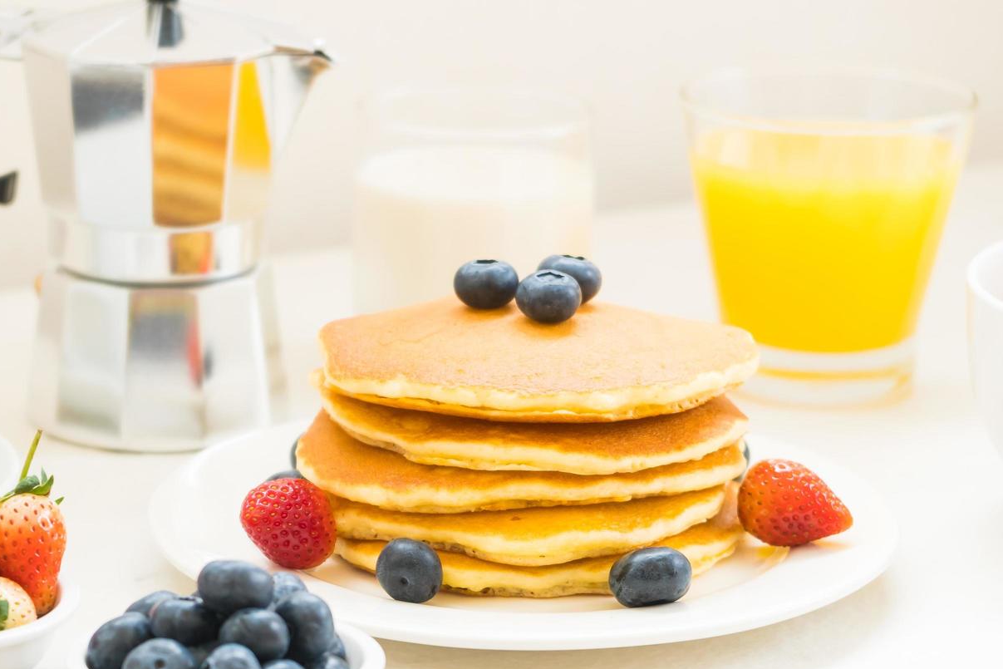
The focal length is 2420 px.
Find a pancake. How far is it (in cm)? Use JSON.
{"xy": [482, 486], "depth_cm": 66.5}
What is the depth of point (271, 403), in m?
0.829
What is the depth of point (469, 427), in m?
0.681
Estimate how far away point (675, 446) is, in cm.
67.3
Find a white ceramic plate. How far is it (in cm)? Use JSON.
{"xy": [537, 619], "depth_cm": 63.9}
